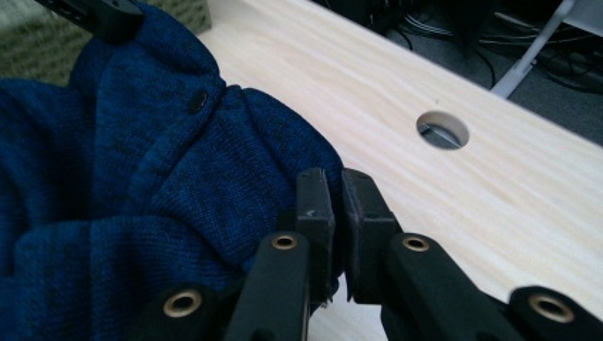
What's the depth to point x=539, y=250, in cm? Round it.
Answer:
23 centimetres
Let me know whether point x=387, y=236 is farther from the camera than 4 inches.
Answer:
nope
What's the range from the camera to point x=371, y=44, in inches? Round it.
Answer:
14 inches
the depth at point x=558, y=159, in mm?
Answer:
275 millimetres
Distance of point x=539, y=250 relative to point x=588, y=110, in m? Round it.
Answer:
1.51 metres
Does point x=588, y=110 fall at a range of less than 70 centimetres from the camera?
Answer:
nope
